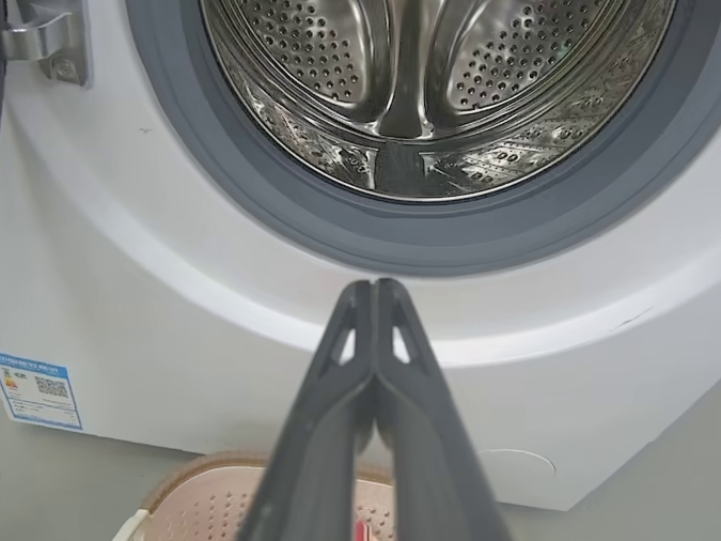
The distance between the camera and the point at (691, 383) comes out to 41.6 centimeters.
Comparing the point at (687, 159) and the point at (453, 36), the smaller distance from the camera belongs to the point at (687, 159).
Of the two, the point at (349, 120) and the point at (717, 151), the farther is the point at (349, 120).
